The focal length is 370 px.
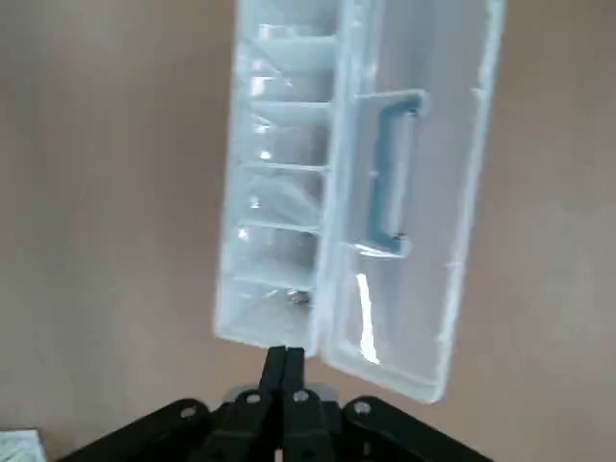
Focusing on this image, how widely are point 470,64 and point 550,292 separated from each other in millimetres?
242

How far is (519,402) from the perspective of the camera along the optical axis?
1.289ft

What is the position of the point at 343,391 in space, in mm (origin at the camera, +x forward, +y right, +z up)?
(449, 41, -192)

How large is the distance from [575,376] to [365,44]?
0.40 metres

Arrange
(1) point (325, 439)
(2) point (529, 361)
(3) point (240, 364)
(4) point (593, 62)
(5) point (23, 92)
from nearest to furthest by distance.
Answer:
(1) point (325, 439)
(4) point (593, 62)
(2) point (529, 361)
(3) point (240, 364)
(5) point (23, 92)

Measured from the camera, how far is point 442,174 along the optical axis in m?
0.39

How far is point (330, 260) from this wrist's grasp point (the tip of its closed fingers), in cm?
19.2

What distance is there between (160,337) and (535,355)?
46.4 centimetres

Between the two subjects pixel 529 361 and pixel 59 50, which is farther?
pixel 59 50

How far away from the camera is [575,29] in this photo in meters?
0.34

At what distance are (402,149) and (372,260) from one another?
0.12 meters

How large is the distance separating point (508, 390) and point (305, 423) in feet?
1.27

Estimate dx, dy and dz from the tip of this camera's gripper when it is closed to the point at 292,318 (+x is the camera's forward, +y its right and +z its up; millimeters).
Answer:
(218, -9, -31)

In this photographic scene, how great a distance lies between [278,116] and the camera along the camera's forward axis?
1.345 ft

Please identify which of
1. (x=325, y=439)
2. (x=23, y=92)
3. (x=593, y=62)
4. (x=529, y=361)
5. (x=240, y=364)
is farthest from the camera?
(x=23, y=92)

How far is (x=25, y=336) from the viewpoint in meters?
0.59

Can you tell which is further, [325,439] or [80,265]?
[80,265]

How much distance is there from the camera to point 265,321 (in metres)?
0.37

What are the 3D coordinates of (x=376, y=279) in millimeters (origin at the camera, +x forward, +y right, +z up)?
(405, 73, -51)

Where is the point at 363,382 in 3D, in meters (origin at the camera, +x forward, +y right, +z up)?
(0.442, 0.064, -0.178)

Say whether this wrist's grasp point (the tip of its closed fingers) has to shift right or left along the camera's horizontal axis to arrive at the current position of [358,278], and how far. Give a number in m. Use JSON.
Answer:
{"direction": "right", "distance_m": 0.062}

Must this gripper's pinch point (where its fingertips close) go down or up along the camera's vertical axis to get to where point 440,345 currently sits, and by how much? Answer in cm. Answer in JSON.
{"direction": "down", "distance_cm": 6.8}

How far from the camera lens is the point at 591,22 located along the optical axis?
33.9 cm

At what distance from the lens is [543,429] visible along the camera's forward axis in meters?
0.39

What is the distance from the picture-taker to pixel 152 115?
48.4 cm

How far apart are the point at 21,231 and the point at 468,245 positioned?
64.0 cm

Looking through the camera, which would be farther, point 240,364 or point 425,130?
point 240,364
